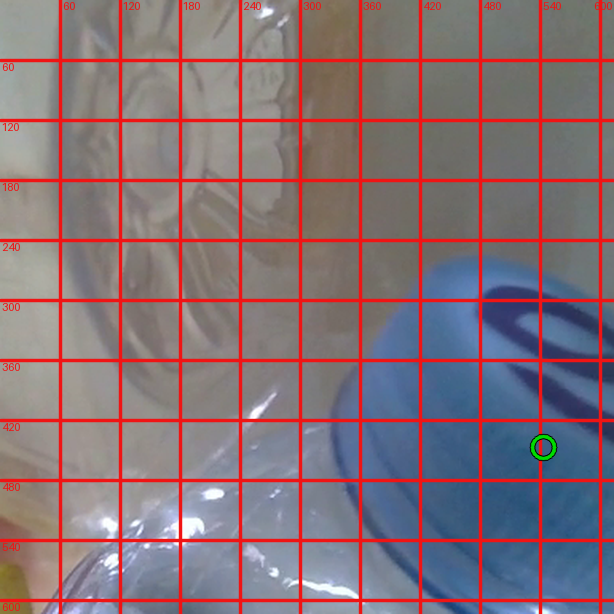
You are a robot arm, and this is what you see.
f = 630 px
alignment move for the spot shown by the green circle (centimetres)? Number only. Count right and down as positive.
(2.8, -3.5)
